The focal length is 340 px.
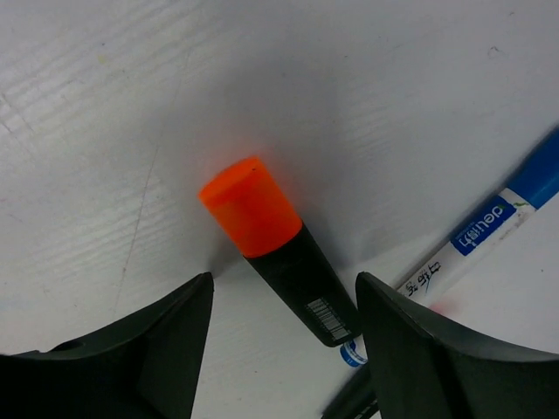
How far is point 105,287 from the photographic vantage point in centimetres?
15.2

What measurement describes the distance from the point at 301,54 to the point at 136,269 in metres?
0.11

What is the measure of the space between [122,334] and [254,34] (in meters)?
0.10

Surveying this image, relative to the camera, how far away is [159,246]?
0.14m

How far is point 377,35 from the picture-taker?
0.11 meters

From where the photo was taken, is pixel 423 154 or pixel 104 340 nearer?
pixel 104 340

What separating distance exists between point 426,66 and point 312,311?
10.6 centimetres

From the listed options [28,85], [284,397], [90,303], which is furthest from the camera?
[284,397]

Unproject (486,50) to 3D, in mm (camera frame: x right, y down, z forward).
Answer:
(70, -58, 120)

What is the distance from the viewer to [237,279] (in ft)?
0.52

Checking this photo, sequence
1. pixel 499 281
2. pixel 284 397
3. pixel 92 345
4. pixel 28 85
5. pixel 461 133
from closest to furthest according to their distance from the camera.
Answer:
pixel 92 345, pixel 28 85, pixel 461 133, pixel 499 281, pixel 284 397

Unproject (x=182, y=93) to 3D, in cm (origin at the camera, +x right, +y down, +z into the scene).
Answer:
(-3.5, -4.1, 11.6)

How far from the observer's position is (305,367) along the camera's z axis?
194mm

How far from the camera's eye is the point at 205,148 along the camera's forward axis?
0.413ft

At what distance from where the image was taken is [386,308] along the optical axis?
10.6 cm

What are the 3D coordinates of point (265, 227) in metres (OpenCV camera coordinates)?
(-0.007, 0.004, 0.126)

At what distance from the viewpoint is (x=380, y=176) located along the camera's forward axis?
0.14m

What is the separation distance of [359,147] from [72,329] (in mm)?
155

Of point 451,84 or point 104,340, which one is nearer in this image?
point 104,340

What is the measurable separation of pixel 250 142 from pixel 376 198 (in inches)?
2.28

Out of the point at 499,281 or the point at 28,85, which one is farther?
the point at 499,281

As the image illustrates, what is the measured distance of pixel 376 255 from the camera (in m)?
0.16
